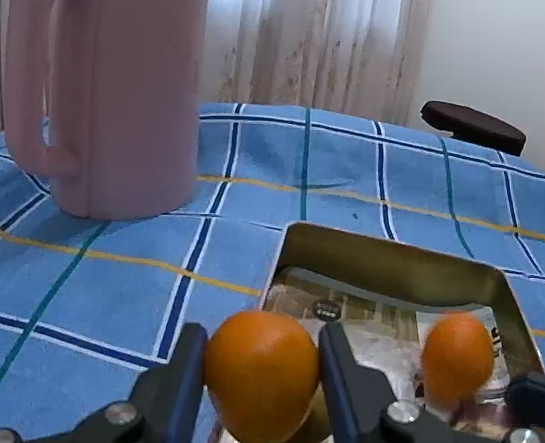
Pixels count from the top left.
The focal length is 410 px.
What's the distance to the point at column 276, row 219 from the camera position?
34cm
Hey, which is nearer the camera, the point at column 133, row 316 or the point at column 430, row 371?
the point at column 430, row 371
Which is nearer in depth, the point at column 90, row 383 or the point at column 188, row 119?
the point at column 90, row 383
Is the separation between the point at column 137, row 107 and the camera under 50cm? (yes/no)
yes
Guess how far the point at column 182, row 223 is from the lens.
32cm
